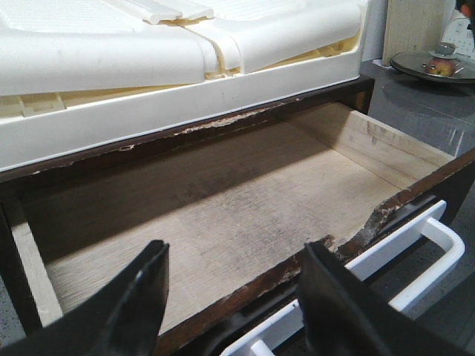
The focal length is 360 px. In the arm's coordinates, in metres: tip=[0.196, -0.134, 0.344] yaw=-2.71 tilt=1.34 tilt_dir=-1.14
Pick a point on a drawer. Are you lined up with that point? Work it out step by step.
Drawer: pixel (236, 200)
Spot straight below the gripper: below the picture
Offset right in the picture ≈ 0.004 m
Offset up in the picture ≈ 0.182 m
Picture right, in the arm's axes = (cos(yaw), sin(yaw)) = (cos(-2.71), sin(-2.71)) = (-0.908, -0.418)
Picture up, in the arm's axes = (-sin(yaw), cos(yaw)) = (0.418, -0.908)
Move = offset right × picture right + offset up × picture up = 0.004 × (-0.908, -0.418) + 0.182 × (0.418, -0.908) = (0.072, -0.167) m
Goal = tip + move = (0.196, -0.134) + (0.072, -0.167) = (0.268, -0.301) m
Length of the move = √(0.072² + (-0.167)²) = 0.182 m
Lined up (within 0.02 m)? 0.182 ≥ 0.02, so no
